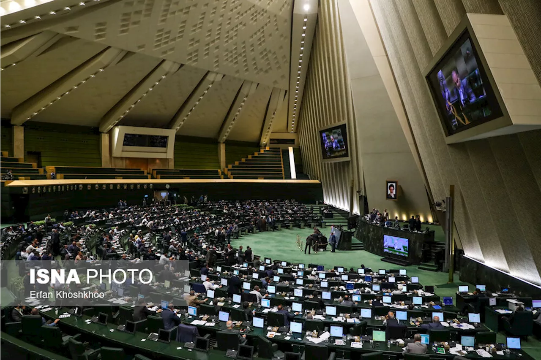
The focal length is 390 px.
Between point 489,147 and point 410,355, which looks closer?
point 410,355

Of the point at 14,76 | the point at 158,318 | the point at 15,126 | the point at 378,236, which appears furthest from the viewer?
the point at 15,126

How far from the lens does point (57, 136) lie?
1182 inches

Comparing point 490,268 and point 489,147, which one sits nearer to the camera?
point 489,147

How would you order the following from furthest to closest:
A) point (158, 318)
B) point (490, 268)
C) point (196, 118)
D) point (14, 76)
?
point (196, 118) > point (14, 76) > point (490, 268) > point (158, 318)

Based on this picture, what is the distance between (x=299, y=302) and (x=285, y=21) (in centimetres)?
2451

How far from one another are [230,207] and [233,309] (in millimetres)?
22290

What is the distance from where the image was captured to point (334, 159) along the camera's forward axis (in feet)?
90.4

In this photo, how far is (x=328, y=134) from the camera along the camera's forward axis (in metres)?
27.6

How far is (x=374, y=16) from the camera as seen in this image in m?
19.4

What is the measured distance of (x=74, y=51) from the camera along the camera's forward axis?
73.3 feet

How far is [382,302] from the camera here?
980 centimetres

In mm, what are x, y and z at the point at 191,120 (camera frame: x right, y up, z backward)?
(-7351, 5597, -36188)

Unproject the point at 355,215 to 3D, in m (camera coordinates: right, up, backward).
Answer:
(5.40, -2.26, -24.72)

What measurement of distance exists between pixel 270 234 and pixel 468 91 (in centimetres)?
1784

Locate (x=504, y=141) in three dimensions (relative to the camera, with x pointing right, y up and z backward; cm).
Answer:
(561, 92, -929)

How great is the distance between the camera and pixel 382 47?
64.3 ft

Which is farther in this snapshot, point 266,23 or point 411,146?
point 266,23

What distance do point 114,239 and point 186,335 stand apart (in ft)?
35.2

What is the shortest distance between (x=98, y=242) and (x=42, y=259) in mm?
4946

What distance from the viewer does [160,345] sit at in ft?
22.9

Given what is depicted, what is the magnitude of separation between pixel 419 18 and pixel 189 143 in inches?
1216

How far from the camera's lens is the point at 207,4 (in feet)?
77.0
